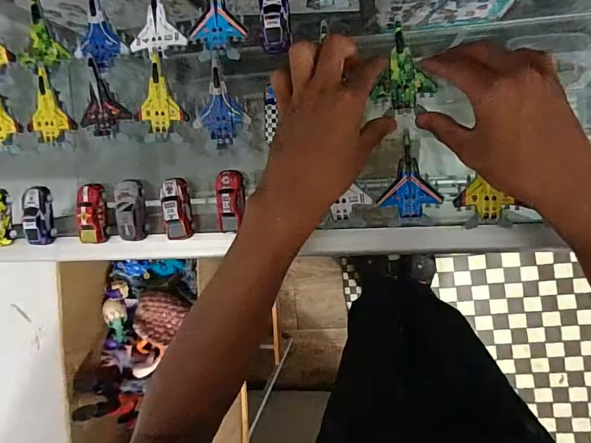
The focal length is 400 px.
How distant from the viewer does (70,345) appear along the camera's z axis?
810 millimetres

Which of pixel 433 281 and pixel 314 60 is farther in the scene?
pixel 433 281

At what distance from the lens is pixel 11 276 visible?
0.708 metres

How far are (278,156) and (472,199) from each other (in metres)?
0.185

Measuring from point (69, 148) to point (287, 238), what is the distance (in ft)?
1.982

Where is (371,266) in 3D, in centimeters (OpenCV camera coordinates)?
(27.2, 15.3, 141.7)

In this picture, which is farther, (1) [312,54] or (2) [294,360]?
(2) [294,360]

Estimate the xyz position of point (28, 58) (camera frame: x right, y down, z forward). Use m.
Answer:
(-0.285, -0.176, 0.425)

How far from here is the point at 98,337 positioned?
87.2cm

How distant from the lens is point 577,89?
949 mm

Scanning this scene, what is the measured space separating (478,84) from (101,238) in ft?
1.319

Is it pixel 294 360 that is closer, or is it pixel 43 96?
pixel 43 96

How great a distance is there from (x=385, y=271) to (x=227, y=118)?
1144 millimetres

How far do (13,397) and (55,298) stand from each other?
0.526ft

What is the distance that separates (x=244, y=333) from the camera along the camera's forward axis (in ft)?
1.065

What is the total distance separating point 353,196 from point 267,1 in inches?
8.15

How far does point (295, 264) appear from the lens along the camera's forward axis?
1.568 metres

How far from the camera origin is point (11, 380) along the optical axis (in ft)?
2.323

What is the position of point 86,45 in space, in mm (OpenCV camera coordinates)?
(-215, -183, 407)

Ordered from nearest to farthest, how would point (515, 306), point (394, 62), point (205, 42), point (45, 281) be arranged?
point (394, 62), point (205, 42), point (45, 281), point (515, 306)

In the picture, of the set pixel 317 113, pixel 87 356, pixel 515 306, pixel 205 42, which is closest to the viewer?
pixel 317 113

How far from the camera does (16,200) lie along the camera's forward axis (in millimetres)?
477

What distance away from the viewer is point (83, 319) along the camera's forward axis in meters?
0.836
